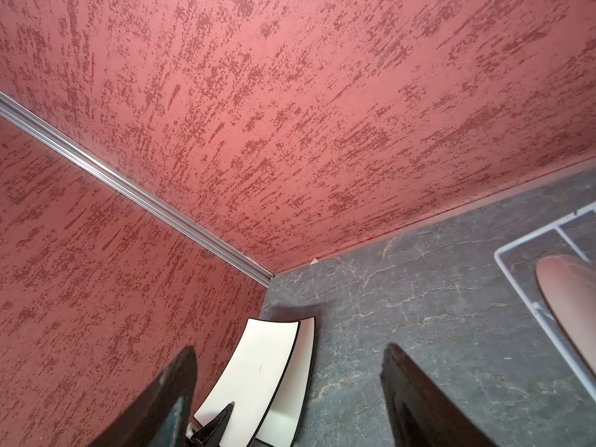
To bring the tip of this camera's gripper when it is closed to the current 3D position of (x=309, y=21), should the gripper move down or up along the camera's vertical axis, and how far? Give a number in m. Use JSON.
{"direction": "up", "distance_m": 0.278}

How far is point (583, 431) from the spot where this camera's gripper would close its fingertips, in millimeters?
312

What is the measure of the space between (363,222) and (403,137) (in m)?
0.209

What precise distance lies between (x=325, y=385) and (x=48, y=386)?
0.533 meters

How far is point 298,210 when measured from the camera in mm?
575

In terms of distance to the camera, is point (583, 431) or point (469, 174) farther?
point (469, 174)

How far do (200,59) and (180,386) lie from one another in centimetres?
41.1

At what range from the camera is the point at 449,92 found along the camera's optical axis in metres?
0.328

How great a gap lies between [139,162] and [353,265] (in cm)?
55.9

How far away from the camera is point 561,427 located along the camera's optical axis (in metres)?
0.244

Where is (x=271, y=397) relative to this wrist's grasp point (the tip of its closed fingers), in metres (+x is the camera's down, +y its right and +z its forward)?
(0.227, -0.040, 0.336)

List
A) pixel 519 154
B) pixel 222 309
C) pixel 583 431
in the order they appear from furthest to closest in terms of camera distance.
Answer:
pixel 222 309 > pixel 519 154 > pixel 583 431

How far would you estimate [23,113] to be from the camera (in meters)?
0.553

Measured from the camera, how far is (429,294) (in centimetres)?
40.1

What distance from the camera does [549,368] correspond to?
26.8 centimetres

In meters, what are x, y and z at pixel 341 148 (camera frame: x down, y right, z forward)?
(-0.119, 0.073, 0.425)

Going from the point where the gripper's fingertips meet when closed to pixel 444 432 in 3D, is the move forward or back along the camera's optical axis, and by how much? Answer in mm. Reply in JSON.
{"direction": "back", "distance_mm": 37}

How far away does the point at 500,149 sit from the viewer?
37.0 centimetres

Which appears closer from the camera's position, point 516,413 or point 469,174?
point 516,413

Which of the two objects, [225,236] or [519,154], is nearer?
[519,154]

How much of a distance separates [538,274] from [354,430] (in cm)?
33.5

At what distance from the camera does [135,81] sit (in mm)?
419

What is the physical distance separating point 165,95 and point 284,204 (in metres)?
0.301

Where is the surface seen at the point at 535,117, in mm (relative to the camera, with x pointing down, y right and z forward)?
(-125, 300, 330)

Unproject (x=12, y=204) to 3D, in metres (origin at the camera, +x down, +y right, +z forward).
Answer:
(-0.038, -0.618, 0.513)

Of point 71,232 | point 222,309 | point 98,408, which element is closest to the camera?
point 98,408

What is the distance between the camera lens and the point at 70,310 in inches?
20.66
